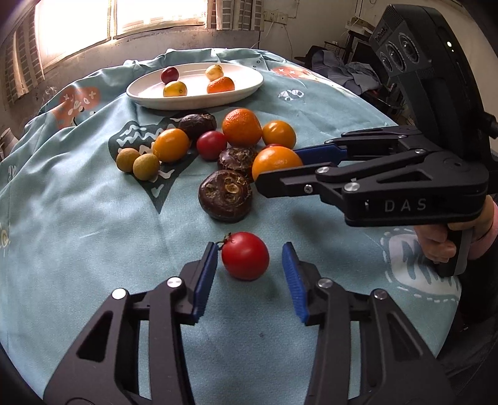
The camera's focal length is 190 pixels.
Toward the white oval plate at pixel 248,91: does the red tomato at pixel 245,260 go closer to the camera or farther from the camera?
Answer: Farther
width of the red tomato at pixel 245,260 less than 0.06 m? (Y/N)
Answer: Y
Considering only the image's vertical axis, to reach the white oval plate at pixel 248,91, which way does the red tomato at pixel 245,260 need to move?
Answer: Up
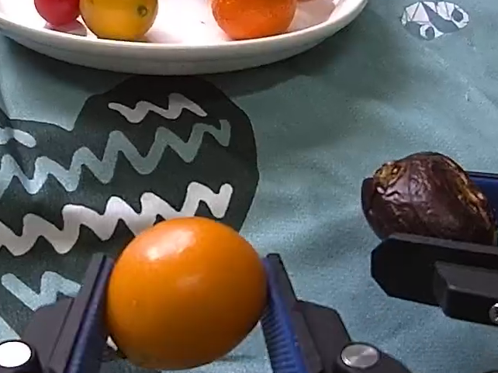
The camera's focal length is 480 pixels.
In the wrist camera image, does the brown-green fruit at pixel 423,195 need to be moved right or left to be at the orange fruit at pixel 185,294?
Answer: Left
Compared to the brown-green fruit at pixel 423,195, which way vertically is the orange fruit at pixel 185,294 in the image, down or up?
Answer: Down
